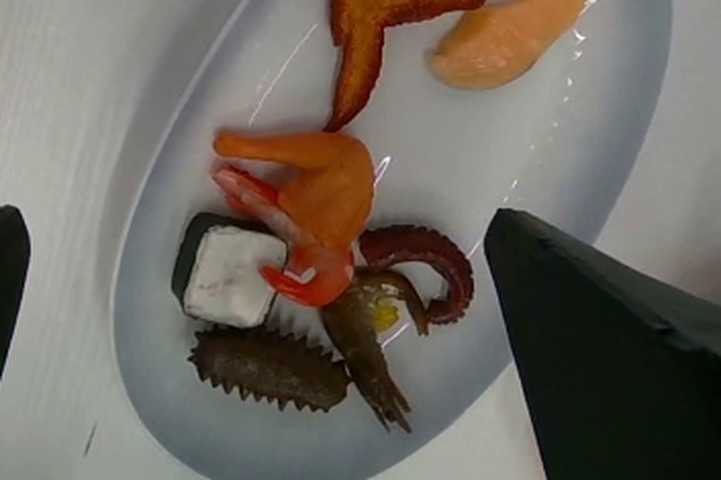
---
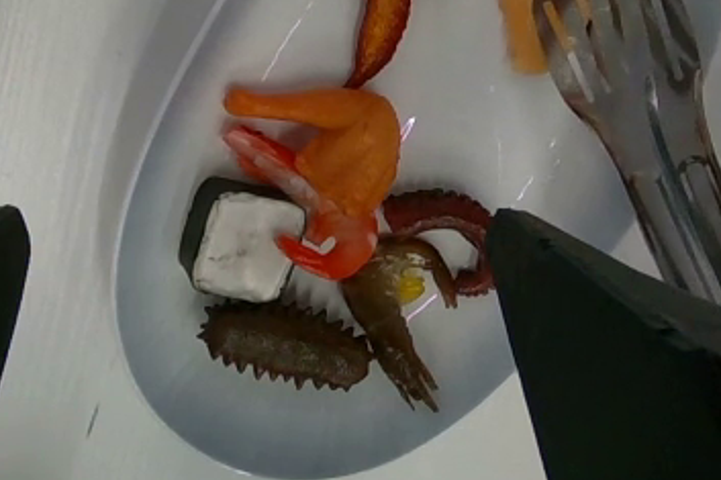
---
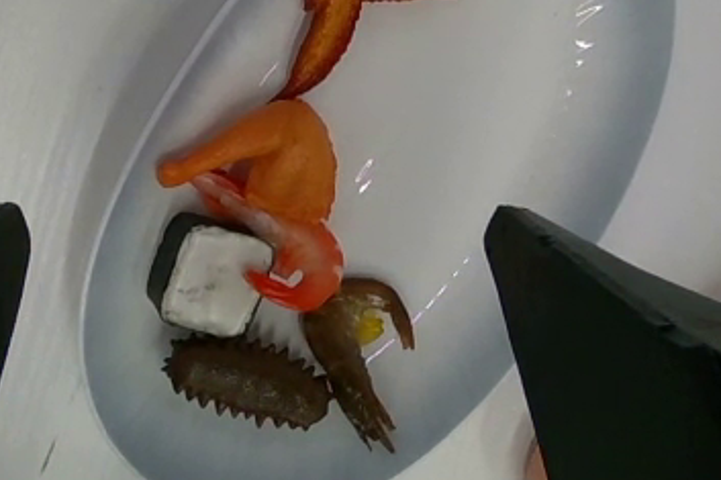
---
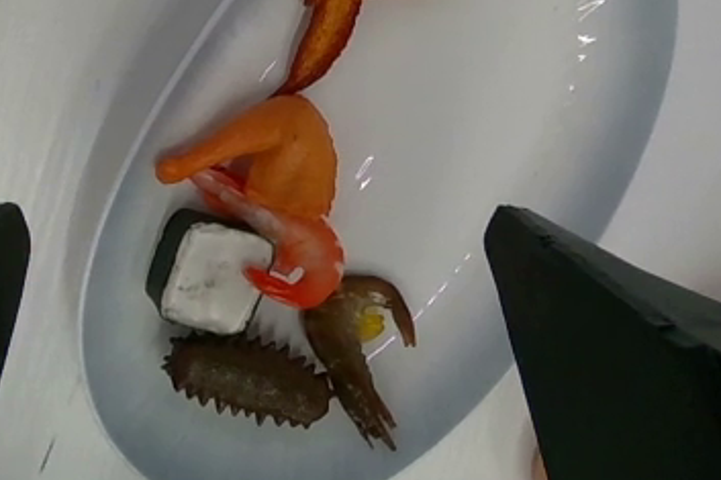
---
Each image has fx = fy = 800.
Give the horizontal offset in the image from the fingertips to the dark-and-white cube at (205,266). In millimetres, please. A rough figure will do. 24 millimetres left
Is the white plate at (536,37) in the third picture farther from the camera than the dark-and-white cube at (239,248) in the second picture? yep
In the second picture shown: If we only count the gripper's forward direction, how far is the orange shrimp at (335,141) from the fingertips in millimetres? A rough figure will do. ~112 millimetres
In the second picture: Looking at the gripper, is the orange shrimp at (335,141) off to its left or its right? right
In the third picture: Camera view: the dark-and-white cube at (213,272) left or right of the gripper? left
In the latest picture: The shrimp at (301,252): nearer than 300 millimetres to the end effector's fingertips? yep
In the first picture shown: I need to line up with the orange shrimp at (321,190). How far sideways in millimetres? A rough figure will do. 22 millimetres right
